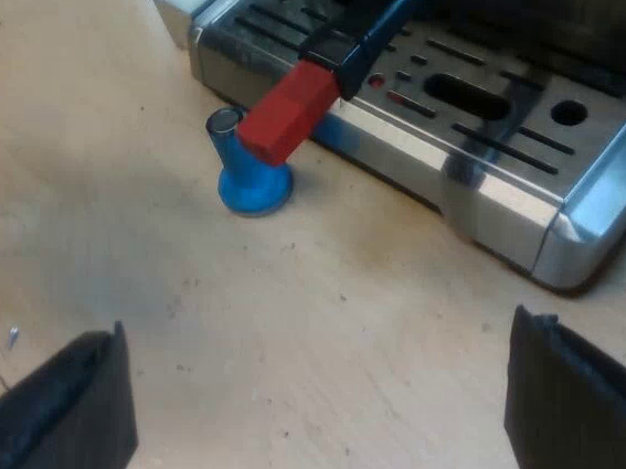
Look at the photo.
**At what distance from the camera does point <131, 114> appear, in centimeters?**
53.8

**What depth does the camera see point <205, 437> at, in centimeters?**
37.8

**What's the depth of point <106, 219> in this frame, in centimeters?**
48.4

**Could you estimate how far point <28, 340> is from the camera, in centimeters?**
44.1

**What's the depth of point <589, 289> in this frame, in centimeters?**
37.6

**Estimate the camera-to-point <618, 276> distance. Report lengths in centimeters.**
37.6

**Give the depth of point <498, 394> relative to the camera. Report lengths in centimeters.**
35.5

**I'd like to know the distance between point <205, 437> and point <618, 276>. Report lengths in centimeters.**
24.6

